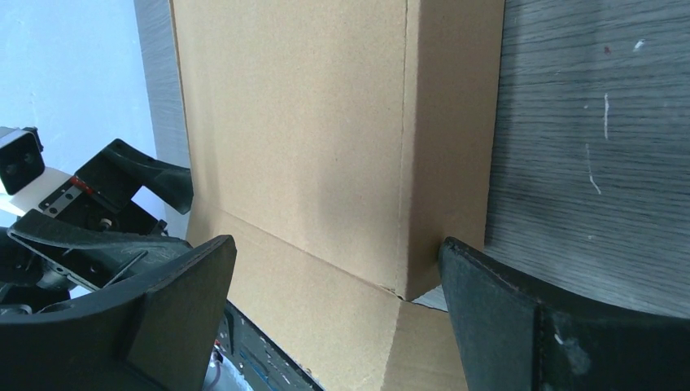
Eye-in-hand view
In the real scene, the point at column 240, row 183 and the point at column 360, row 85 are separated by 125mm, point to point.
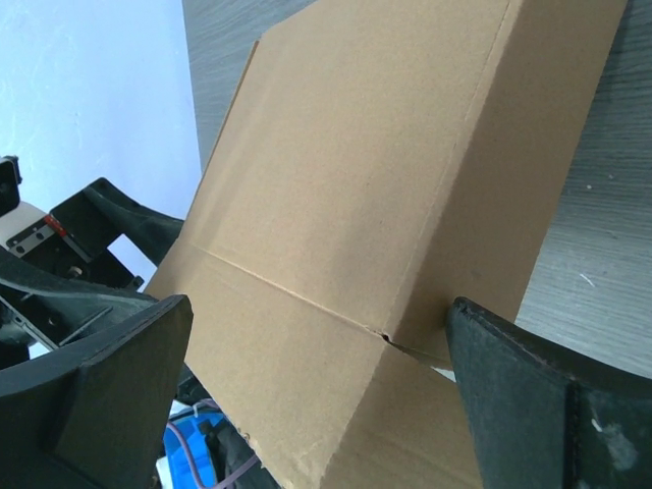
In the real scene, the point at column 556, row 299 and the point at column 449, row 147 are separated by 157mm, point to point.
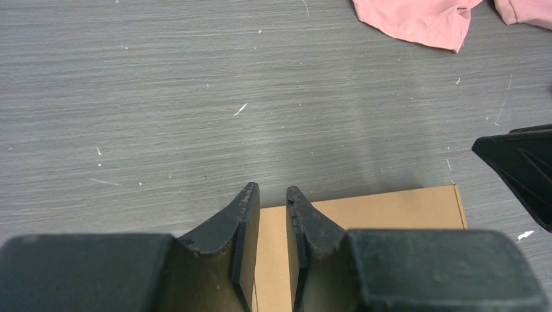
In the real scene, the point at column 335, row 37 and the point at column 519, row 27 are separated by 327mm, point to point.
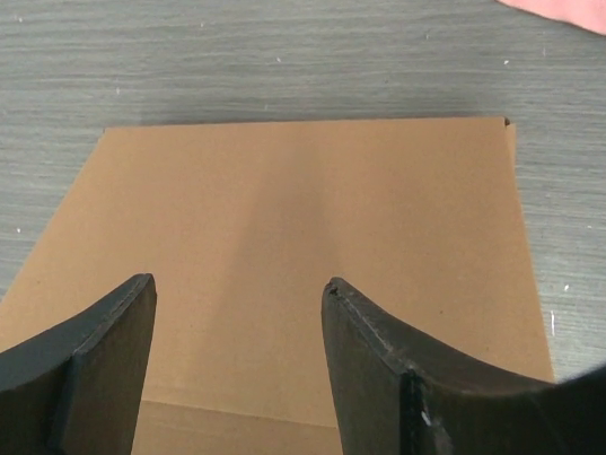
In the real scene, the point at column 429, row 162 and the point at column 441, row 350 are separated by 195mm, point to point.
